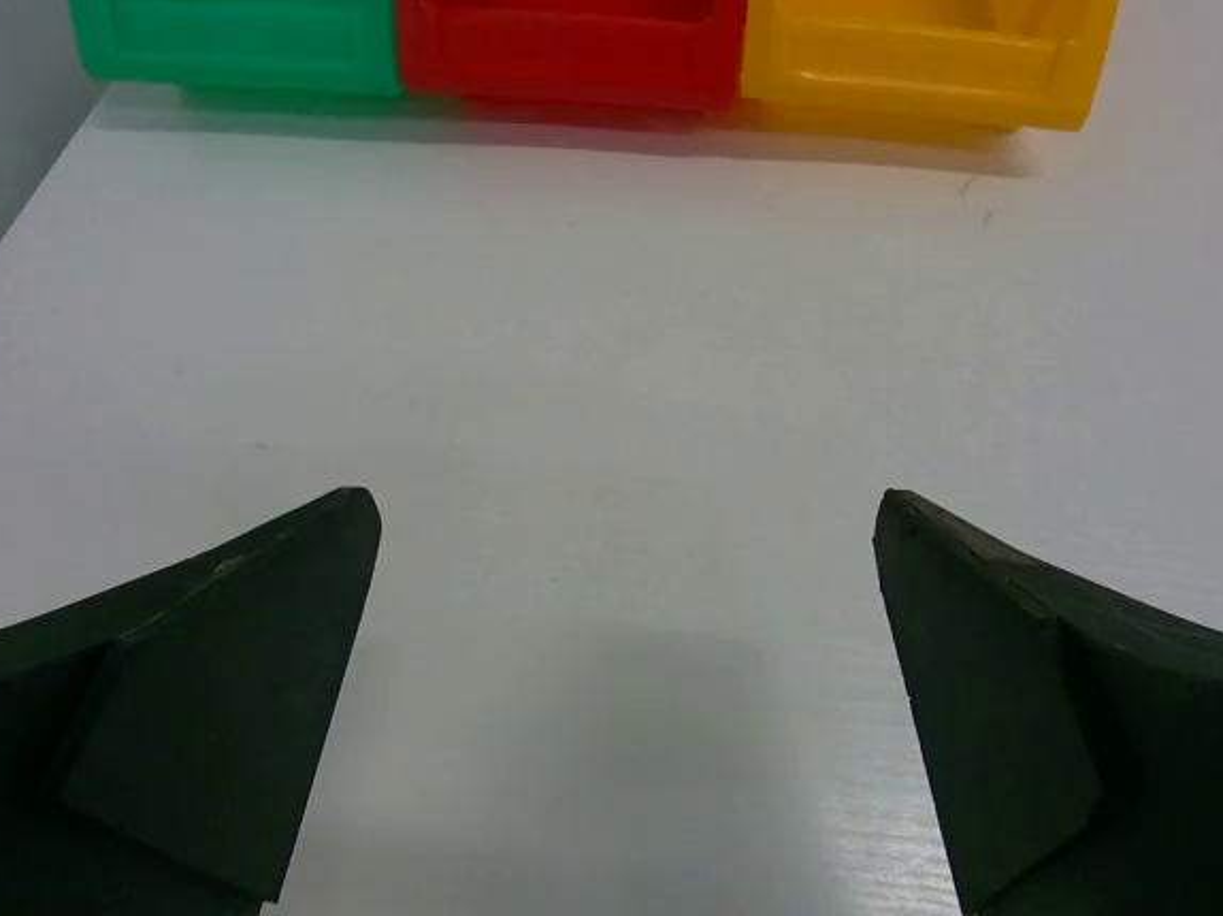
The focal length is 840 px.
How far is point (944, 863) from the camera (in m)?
0.189
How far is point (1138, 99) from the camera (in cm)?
33.1
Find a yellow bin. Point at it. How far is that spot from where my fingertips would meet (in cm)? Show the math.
Where the fingertips would meet: pixel (620, 508), depth ≈ 14.9 cm
Yellow bin: pixel (961, 9), depth ≈ 36.5 cm
Forward = object depth − fingertip depth = 36.5 − 14.9 = 21.6 cm
Right of the fingertips ≈ 14.2 cm
Down from the fingertips ≈ -19.6 cm
Straight-line distance = √(forward² + right² + down²) = √(21.6² + 14.2² + (-19.6)²) = 32.4 cm
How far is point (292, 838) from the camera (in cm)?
12.0
